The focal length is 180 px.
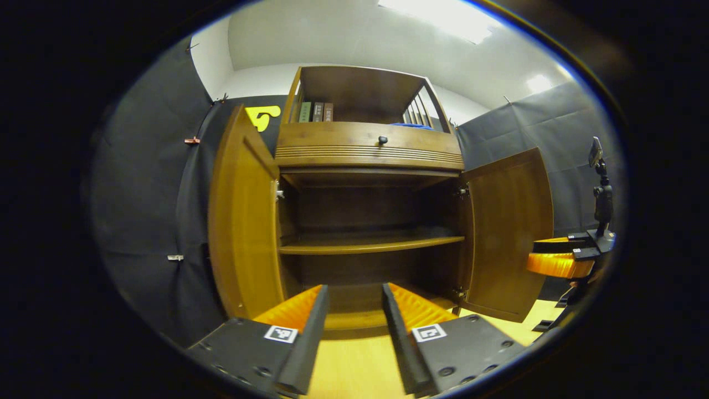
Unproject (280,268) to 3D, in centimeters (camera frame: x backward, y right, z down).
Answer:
(-37.8, -17.4, 18.3)

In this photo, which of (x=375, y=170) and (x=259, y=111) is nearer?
(x=375, y=170)

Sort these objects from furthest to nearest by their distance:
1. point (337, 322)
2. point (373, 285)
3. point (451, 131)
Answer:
1. point (373, 285)
2. point (451, 131)
3. point (337, 322)

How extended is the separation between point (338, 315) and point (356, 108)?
114.3 cm

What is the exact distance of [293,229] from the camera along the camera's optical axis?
59.4cm

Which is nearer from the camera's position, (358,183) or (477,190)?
(477,190)

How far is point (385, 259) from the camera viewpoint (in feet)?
2.398

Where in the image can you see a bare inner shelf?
(368, 243)

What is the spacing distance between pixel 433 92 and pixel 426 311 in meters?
0.876

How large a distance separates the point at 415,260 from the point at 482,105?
2.777 m

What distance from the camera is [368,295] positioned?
0.640 meters

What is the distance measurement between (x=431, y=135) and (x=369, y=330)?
730mm

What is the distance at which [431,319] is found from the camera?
0.073m

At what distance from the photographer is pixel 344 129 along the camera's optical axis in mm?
472

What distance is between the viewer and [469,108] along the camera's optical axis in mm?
1644

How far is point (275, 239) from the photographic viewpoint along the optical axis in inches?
14.80

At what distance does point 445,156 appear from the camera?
1.615ft

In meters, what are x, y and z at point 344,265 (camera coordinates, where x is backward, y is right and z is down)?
(-0.713, -0.035, 0.308)
